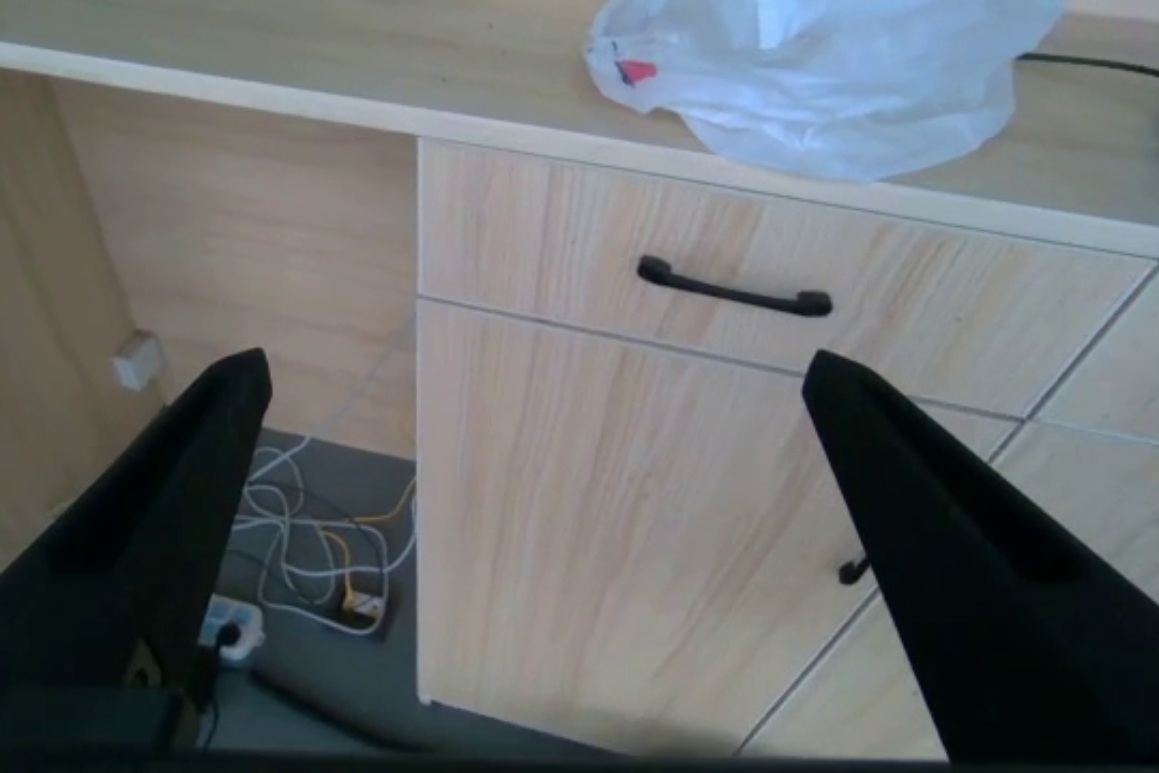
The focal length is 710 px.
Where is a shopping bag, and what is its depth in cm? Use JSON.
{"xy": [835, 86], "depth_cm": 36.2}
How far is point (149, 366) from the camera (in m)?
1.30
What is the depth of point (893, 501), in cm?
10.6
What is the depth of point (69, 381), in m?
1.18
